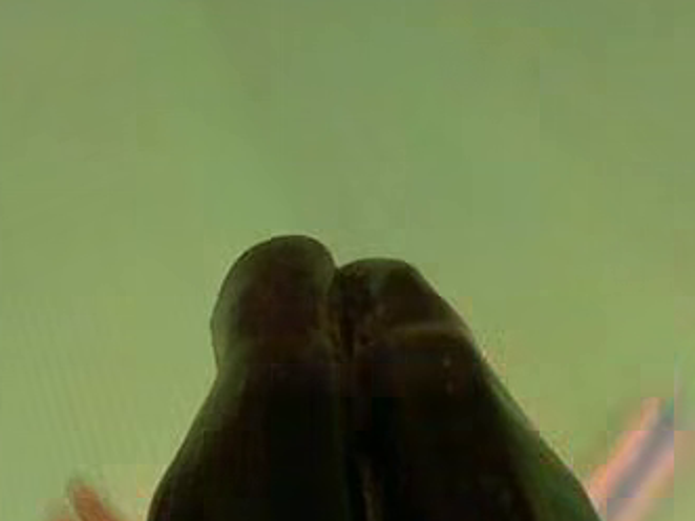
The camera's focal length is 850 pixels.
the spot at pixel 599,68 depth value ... 29.6 cm
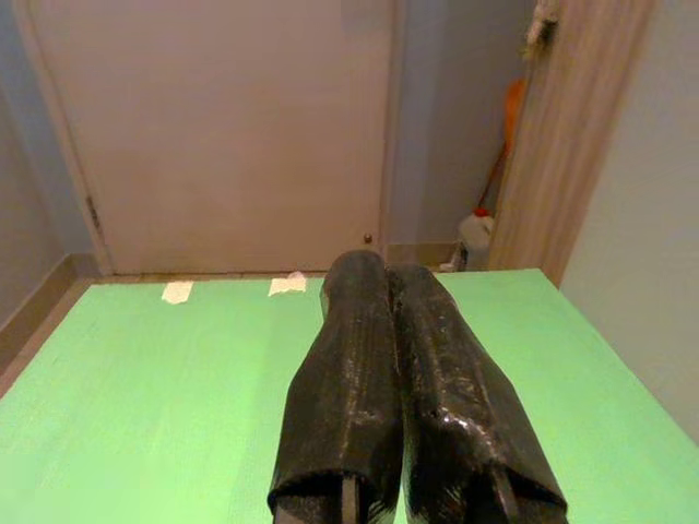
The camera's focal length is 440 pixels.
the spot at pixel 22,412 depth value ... 38.0 cm
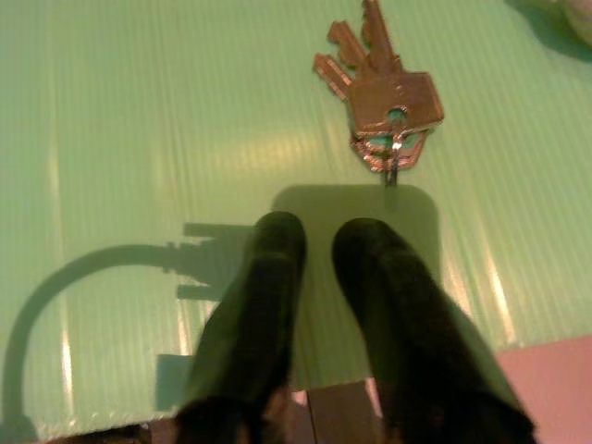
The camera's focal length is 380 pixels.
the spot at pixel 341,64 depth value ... 12.7 cm
